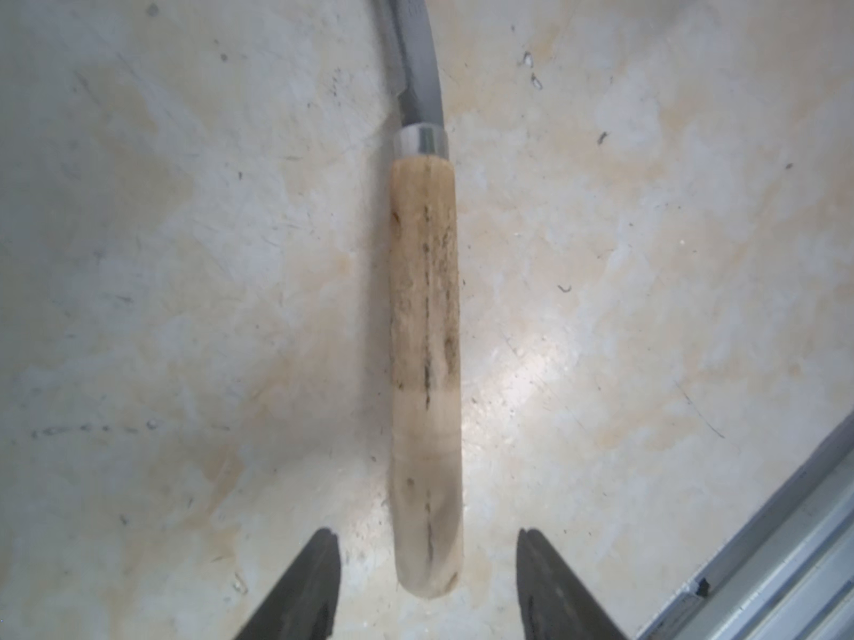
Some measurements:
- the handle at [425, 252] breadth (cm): 2
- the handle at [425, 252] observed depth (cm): 10
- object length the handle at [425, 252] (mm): 128
